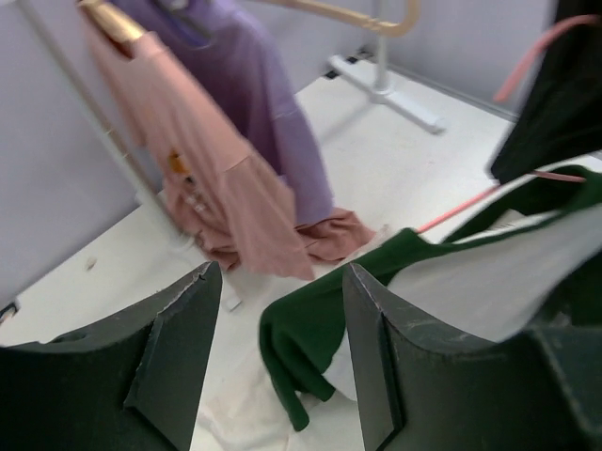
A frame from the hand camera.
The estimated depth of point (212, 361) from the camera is 60cm.
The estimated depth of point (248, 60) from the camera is 43cm.
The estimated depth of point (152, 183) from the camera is 80cm.
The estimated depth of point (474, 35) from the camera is 78cm.
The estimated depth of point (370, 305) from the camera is 10cm.
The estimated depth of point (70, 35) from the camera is 55cm.
